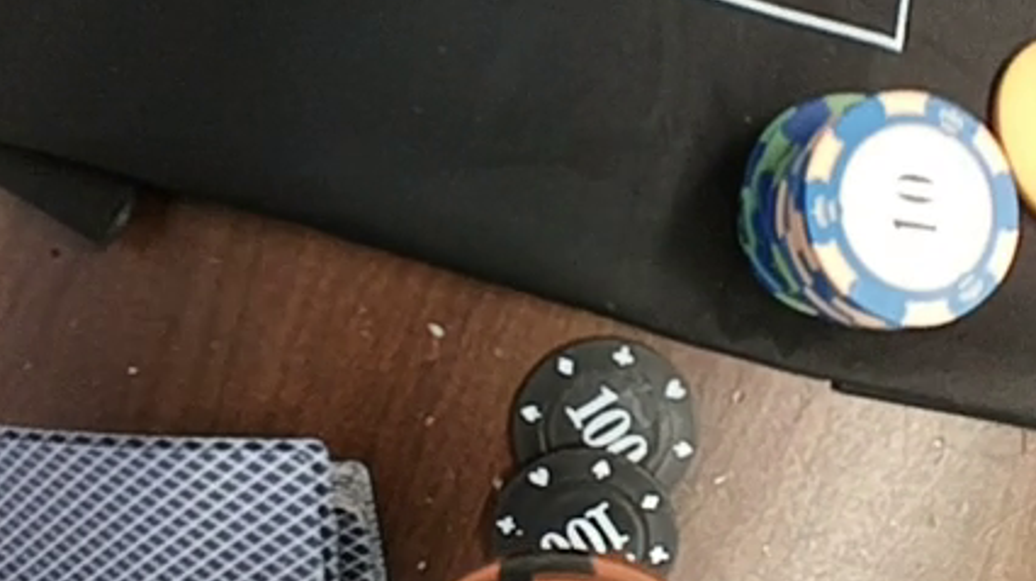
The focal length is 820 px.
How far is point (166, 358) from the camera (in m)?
0.17
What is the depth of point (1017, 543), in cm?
15.8
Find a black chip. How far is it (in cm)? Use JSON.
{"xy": [601, 395], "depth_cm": 16.4}
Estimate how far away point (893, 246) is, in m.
0.13
